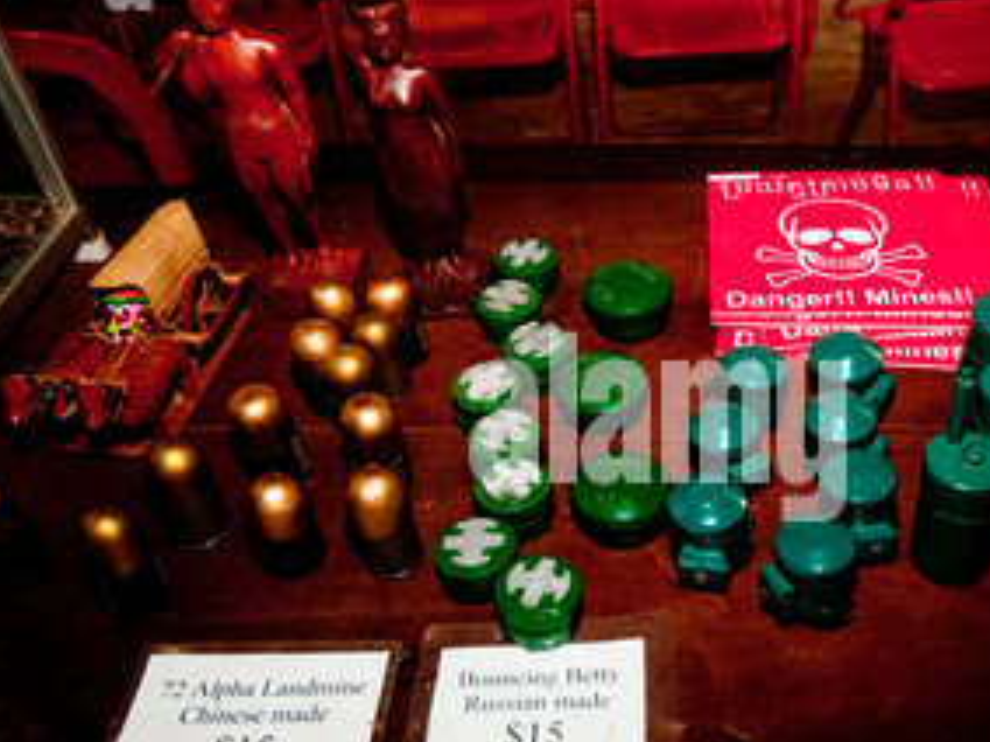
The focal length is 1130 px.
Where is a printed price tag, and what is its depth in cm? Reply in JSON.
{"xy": [246, 722], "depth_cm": 74.4}
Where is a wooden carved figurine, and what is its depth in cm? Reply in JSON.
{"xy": [407, 127], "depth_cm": 88.0}
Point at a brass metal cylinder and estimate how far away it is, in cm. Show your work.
Location: (383, 523)
Edges: (365, 467), (400, 575)
Size in pixels = √((400 − 365)² + (575 − 467)²) = 114 px
True size ≈ 7.9 cm
Depth = focal length × true size / size in pixels = 1130 × 7.9 / 114 = 78.3 cm
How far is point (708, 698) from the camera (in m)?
0.755
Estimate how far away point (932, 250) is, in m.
1.030
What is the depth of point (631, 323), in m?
0.966
